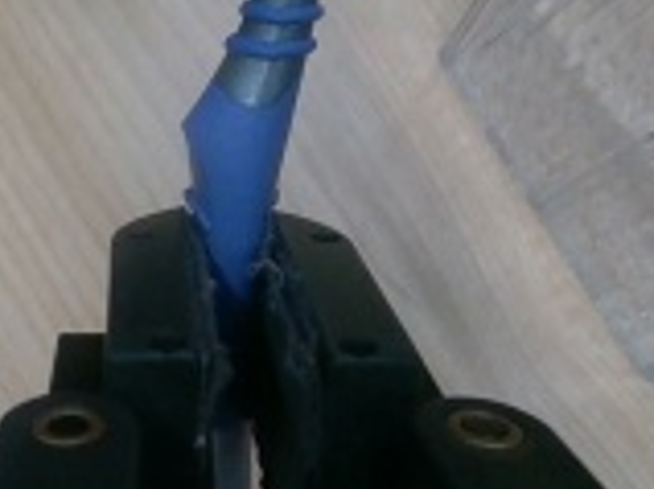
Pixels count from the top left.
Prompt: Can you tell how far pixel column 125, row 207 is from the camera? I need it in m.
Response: 0.212 meters.

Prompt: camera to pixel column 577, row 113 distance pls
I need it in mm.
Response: 204 millimeters.

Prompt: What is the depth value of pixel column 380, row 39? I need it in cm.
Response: 24.0 centimeters.

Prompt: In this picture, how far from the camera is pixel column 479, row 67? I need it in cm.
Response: 22.7 centimeters.

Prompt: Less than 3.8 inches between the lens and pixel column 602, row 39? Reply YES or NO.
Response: NO.

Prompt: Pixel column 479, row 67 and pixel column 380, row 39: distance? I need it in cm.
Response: 2.8 centimeters.

